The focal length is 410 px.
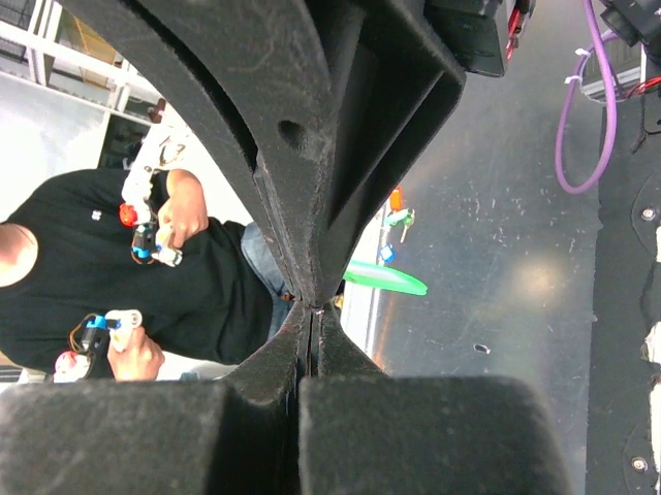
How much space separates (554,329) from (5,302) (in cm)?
104.2

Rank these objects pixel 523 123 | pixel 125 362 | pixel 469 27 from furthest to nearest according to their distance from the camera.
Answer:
pixel 125 362, pixel 523 123, pixel 469 27

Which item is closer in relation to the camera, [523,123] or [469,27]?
[469,27]

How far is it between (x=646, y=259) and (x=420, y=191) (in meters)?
0.353

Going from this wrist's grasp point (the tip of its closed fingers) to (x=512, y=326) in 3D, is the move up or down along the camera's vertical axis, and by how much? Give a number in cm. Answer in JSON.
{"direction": "down", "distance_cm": 7.7}

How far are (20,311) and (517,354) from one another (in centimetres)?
98.6

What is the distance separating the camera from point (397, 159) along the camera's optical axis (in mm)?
119

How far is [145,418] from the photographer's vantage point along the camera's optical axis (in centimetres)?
3.2

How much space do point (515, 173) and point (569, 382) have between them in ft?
0.885

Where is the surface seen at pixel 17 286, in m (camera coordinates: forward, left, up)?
(0.880, 0.695, -0.080)

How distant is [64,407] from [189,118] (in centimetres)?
6.3

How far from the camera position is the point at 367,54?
89 mm

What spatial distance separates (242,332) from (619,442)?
0.873m

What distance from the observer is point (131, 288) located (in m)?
0.981

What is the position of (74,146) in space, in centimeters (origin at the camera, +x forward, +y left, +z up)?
(209.7, 135.1, 53.9)

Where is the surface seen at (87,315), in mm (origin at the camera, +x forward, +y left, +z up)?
(928, 569, -151)

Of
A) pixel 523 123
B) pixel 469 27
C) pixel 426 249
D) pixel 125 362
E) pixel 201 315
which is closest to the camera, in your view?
pixel 469 27

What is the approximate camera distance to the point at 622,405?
1.293 feet

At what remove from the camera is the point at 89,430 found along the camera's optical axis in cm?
3.1

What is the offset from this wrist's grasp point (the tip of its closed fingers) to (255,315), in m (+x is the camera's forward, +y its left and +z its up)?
(0.943, 0.203, -0.156)

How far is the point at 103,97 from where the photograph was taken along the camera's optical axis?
2025 mm

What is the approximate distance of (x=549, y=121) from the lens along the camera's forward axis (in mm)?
518

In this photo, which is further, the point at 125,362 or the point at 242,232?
the point at 242,232

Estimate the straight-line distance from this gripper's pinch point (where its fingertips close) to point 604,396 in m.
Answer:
0.404

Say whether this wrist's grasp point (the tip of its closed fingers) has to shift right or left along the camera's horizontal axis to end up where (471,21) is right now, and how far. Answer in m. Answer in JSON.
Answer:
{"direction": "right", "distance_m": 0.031}

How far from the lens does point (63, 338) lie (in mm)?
901

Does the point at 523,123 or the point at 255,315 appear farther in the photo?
the point at 255,315
